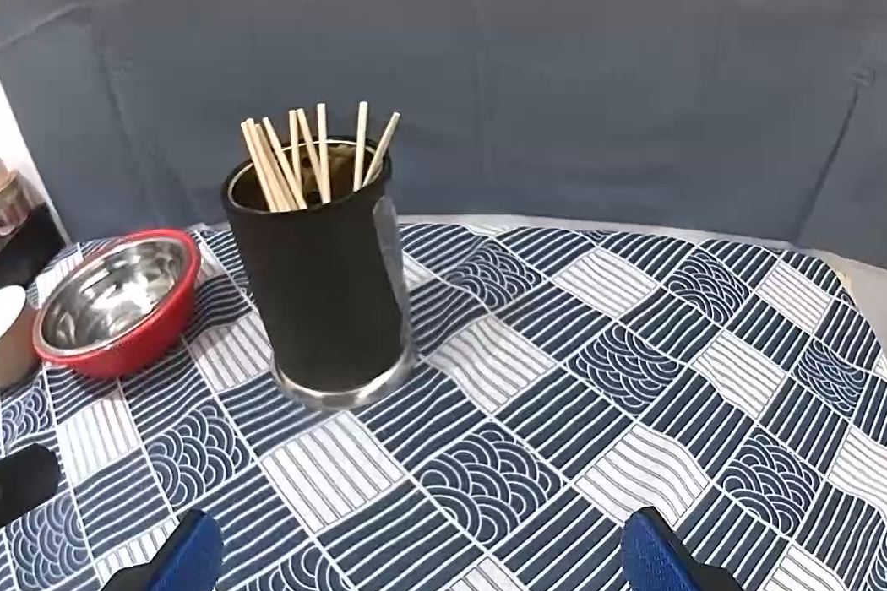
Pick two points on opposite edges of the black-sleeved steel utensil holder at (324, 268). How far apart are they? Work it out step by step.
Real size ≈ 9.9 cm
Opposite edges: (251, 291), (402, 272)
Size in pixels = √((402 − 251)² + (291 − 272)²) = 152 px
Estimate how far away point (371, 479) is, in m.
0.343
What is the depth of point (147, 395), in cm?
40.8
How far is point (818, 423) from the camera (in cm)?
33.3
